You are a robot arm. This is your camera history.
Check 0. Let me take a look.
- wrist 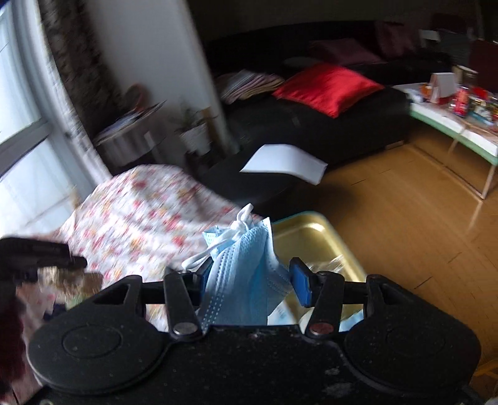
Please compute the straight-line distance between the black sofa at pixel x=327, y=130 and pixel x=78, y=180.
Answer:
The 3D distance between the black sofa at pixel x=327, y=130 and pixel x=78, y=180 comes to 55 inches.
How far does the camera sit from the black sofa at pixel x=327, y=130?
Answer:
From the lens, the black sofa at pixel x=327, y=130 is about 37 inches away.
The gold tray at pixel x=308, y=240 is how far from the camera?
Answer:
From the viewpoint of this photo, the gold tray at pixel x=308, y=240 is 15 inches away.
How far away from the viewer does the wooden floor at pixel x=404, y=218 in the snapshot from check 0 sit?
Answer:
From where the picture was taken, the wooden floor at pixel x=404, y=218 in the snapshot from check 0 is about 31 inches away.
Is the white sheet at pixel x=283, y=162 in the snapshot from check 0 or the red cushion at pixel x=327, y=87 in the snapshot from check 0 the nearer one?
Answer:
In the depth comparison of the white sheet at pixel x=283, y=162 in the snapshot from check 0 and the red cushion at pixel x=327, y=87 in the snapshot from check 0, the closer one is the white sheet.
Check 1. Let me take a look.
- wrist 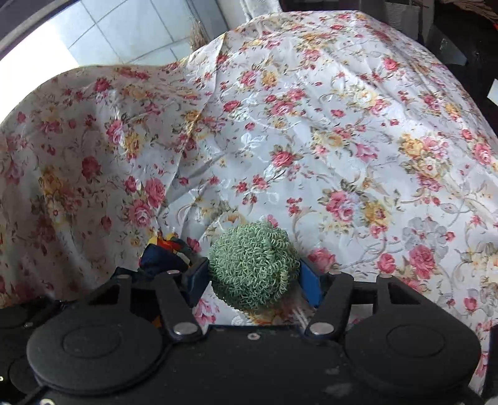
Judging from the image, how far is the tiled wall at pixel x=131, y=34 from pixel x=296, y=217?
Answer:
The estimated distance from pixel x=296, y=217 to the tiled wall at pixel x=131, y=34 is 47 inches.
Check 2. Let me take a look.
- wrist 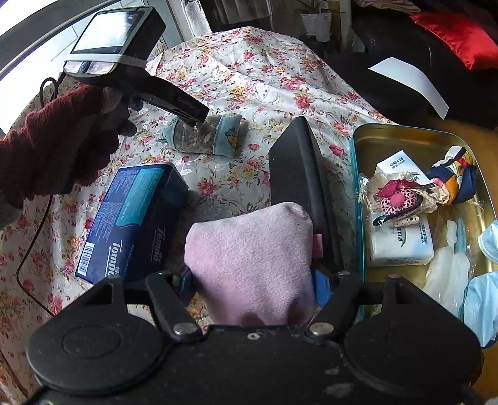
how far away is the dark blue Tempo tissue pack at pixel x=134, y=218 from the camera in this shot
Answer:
The dark blue Tempo tissue pack at pixel x=134, y=218 appears at a camera distance of 8 inches.
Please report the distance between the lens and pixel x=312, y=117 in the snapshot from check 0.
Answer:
The camera's distance to pixel x=312, y=117 in the snapshot from check 0 comes out to 36 inches.
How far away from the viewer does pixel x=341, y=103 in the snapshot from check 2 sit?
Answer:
The z-distance from the camera to pixel x=341, y=103 in the snapshot from check 2 is 13 inches.
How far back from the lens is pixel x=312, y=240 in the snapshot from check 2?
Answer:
The camera sees pixel x=312, y=240 in the snapshot from check 2 at a depth of 5 inches.
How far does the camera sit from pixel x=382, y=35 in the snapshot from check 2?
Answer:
The range from the camera to pixel x=382, y=35 in the snapshot from check 2 is 22 inches.
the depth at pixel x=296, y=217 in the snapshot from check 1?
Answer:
Pixel x=296, y=217 in the snapshot from check 1 has a depth from the camera of 7 inches.
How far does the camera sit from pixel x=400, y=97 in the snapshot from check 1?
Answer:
Measured from the camera, pixel x=400, y=97 in the snapshot from check 1 is 8 inches away.
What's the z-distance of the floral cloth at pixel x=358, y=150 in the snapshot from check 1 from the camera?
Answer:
The floral cloth at pixel x=358, y=150 in the snapshot from check 1 sits 8 inches from the camera.
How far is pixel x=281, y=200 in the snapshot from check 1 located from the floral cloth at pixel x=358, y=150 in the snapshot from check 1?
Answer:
The real-world distance between pixel x=281, y=200 in the snapshot from check 1 and the floral cloth at pixel x=358, y=150 in the snapshot from check 1 is approximately 3 inches.
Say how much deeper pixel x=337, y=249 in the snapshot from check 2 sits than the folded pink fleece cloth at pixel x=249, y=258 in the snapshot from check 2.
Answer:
The camera's distance to pixel x=337, y=249 in the snapshot from check 2 is greater than its distance to the folded pink fleece cloth at pixel x=249, y=258 in the snapshot from check 2 by 2 inches.
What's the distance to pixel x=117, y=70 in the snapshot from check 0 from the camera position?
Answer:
The depth of pixel x=117, y=70 in the snapshot from check 0 is 34 inches.
